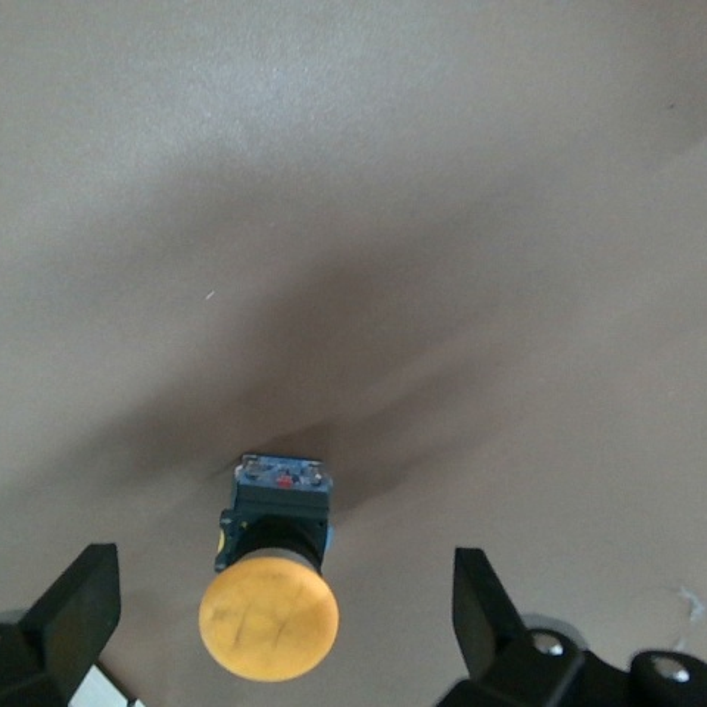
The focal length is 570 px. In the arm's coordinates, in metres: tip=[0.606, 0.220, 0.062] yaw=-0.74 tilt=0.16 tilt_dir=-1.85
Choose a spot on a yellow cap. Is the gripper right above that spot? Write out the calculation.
Yellow cap: pixel (268, 617)
Going straight down, the gripper lands at: (291, 563)
Error right in the image ~ -0.007 m
Error up in the image ~ -0.007 m
Image right, in the arm's axes = (cos(yaw), sin(yaw)) = (cos(-0.74), sin(-0.74)) = (0.738, -0.674)
Image up, in the arm's axes = (-sin(yaw), cos(yaw)) = (0.674, 0.738)
Move = error right * image right + error up * image up = -0.007 * (0.738, -0.674) + (-0.007) * (0.674, 0.738) = (-0.010, 0.000) m
New position = tip + move = (0.606, 0.220) + (-0.010, 0.000) = (0.596, 0.220) m
Length of the move = sqrt((-0.010)**2 + 0.000**2) = 0.010 m
Lined up (within 0.02 m)? 0.010 < 0.02, so yes
